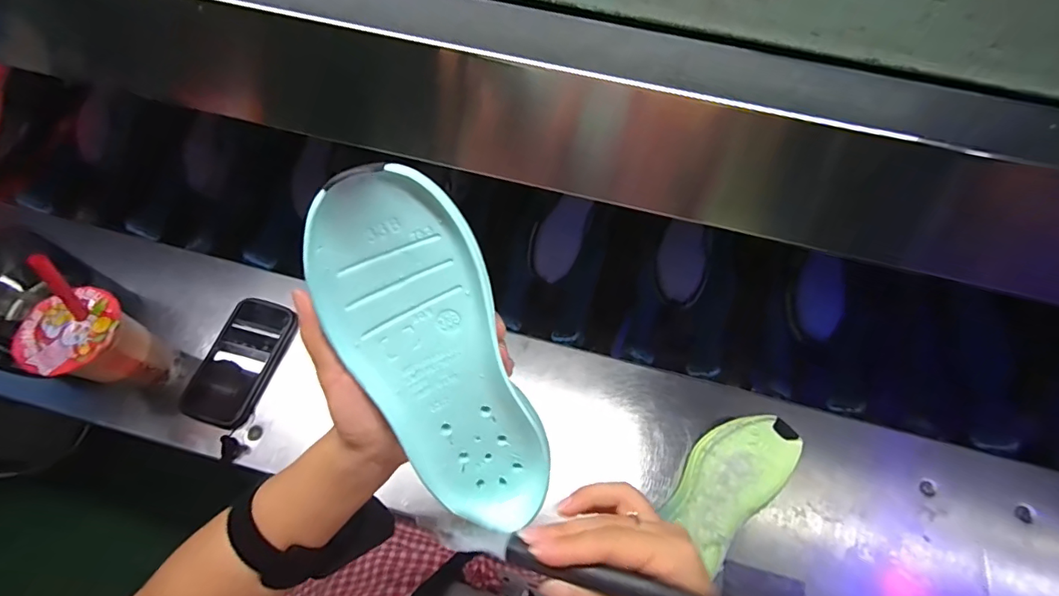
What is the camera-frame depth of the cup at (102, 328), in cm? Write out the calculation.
Edge pixels: (9, 356), (178, 356)
True span across the view ~ 17.5 cm
Span in the image = 178 - 9 = 169 px
Focal length ~ 480 px
Depth = focal length * true span / span in the image = 480 * 17.5 / 169 = 49.7 cm
